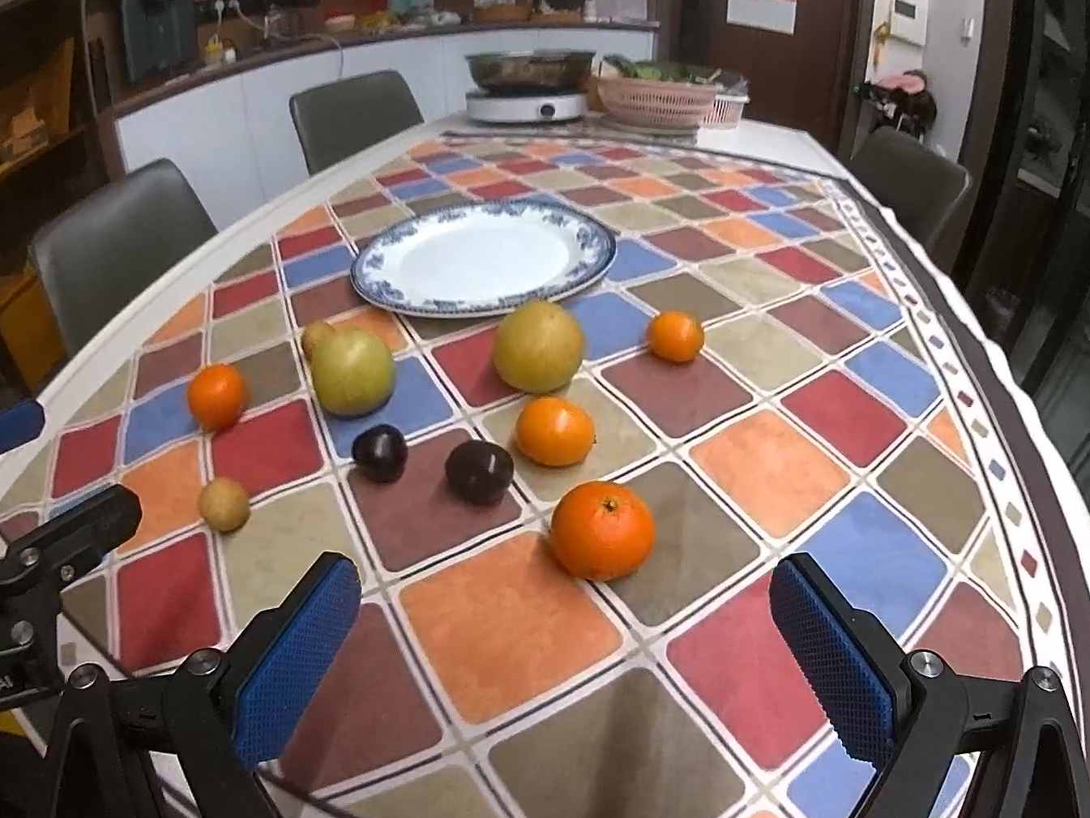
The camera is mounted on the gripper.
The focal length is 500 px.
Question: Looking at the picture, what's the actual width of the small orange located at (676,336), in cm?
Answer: 3.6cm

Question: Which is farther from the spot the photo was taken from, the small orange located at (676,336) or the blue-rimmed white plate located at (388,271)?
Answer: the blue-rimmed white plate

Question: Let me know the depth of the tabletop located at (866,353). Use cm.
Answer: 31.9cm

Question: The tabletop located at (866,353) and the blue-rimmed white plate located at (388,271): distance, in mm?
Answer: 376mm

